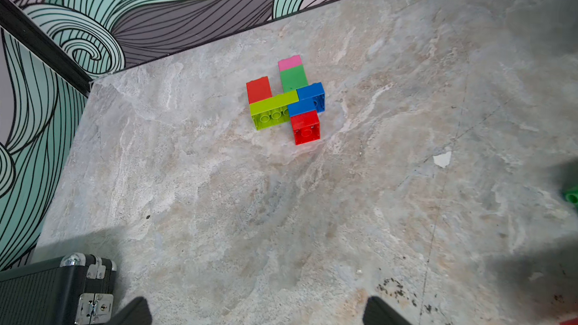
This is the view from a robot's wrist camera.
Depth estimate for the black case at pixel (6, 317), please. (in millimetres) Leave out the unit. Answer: 229
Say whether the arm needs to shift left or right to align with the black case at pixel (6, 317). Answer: left
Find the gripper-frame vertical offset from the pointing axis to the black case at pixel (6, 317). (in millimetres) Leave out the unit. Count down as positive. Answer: 136
